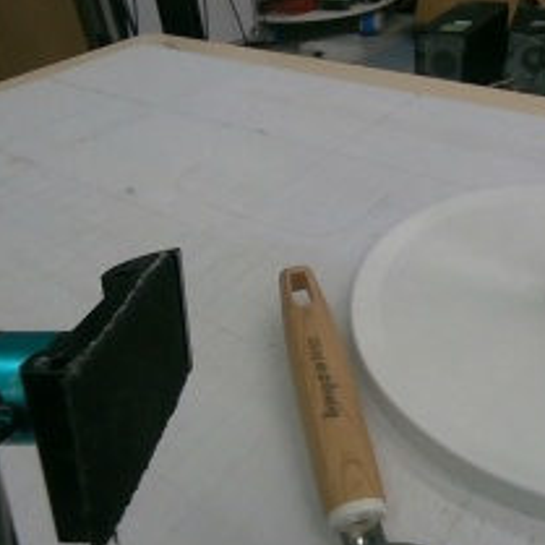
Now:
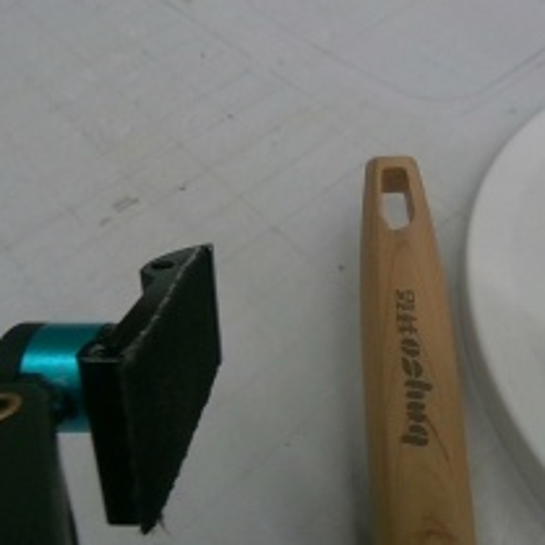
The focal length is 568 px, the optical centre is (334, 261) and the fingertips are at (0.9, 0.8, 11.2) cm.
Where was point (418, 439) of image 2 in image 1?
[333, 414]
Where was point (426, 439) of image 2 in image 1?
[338, 414]
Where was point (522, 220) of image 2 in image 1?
[384, 295]
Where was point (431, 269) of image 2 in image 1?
[328, 325]
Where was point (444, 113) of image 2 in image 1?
[327, 243]
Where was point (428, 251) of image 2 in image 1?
[325, 316]
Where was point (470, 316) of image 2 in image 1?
[360, 358]
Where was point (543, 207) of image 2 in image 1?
[397, 286]
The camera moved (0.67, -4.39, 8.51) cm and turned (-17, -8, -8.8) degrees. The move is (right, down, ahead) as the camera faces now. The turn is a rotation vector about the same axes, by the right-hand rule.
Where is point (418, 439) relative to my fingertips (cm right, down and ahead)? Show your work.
Same point in image 1: (333, 414)
Lens distortion: small
Corrected for the turn = (333, 414) rotated by (17, 8, 8.8) degrees = (402, 247)
Disparity in y = 247 − 439 = -192 px
Pixels from centre = 247 − 261 = -14 px
Depth = (focal length × move down − pixels from centre × move ahead) ÷ disparity = (568 × (-4.39) − (-14) × 8.51) ÷ (-192) = (-2493.52 − (-119.14)) ÷ (-192) = -2374.38 ÷ (-192) = 12.4 cm
Right of the camera = (x − centre x) × depth ÷ focal length = (418 − 334) × 12.4 ÷ 568 = 1.8 cm
Down from the camera = (y − centre y) × depth ÷ focal length = (439 − 261) × 12.4 ÷ 568 = 3.9 cm
Offset = (right, down, depth) − fingertips = (1.8, 3.9, 12.4) − (0.9, 0.8, 11.2) = (0.9, 3.1, 1.2) cm
Is that point where the fingertips would close? no
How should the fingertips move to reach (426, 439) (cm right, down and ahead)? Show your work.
Same point in image 1: (338, 414)
Lens distortion: small
Corrected for the turn = (338, 414) rotated by (17, 8, 8.8) degrees = (406, 248)
Disparity in y = 248 − 439 = -191 px
Pixels from centre = 248 − 261 = -13 px
Depth = (focal length × move down − pixels from centre × move ahead) ÷ disparity = (568 × (-4.39) − (-13) × 8.51) ÷ (-191) = (-2493.52 − (-110.63)) ÷ (-191) = -2382.89 ÷ (-191) = 12.5 cm
Right of the camera = (x − centre x) × depth ÷ focal length = (426 − 334) × 12.5 ÷ 568 = 2.0 cm
Down from the camera = (y − centre y) × depth ÷ focal length = (439 − 261) × 12.5 ÷ 568 = 3.9 cm
Offset = (right, down, depth) − fingertips = (2.0, 3.9, 12.5) − (0.9, 0.8, 11.2) = (1.1, 3.1, 1.3) cm
Is that point where the fingertips would close? no
